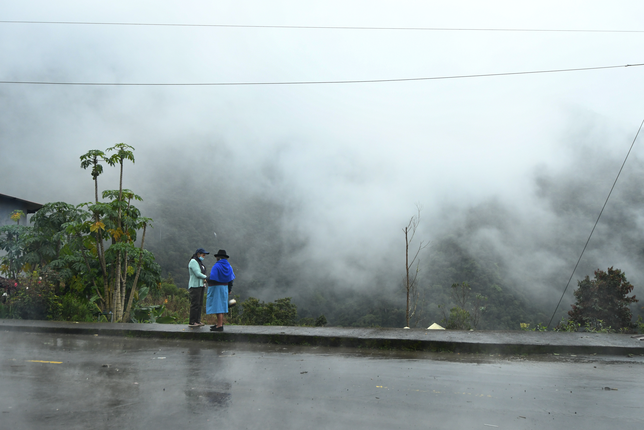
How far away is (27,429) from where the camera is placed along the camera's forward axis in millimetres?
3525

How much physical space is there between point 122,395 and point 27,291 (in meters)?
9.39

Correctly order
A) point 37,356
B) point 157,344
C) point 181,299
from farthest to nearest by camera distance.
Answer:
point 181,299 > point 157,344 > point 37,356

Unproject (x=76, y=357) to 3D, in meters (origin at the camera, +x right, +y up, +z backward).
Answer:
(-3.74, -2.15, -6.66)

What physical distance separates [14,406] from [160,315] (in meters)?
12.1

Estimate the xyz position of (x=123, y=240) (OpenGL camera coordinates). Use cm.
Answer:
(-560, -71, -1238)

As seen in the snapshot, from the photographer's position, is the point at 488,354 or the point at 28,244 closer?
the point at 488,354

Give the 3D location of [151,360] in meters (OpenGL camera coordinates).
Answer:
(-2.49, -2.12, -6.40)

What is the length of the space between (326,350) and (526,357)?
3.06 meters

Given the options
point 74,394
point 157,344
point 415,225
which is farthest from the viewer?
point 415,225

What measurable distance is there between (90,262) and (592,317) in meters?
22.2

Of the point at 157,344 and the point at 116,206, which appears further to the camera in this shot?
the point at 116,206

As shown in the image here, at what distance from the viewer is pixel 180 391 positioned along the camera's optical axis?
4.64m

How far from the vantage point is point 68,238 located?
507 inches

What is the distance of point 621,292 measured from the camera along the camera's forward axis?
2258cm

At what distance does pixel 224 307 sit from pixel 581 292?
23.0 meters

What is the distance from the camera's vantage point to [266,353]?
275 inches

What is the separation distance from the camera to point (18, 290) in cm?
1195

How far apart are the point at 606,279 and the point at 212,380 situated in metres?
24.8

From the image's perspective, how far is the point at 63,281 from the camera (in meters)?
12.5

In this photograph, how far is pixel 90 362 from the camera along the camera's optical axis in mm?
6188

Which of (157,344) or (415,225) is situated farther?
(415,225)

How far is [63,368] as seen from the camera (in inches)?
227
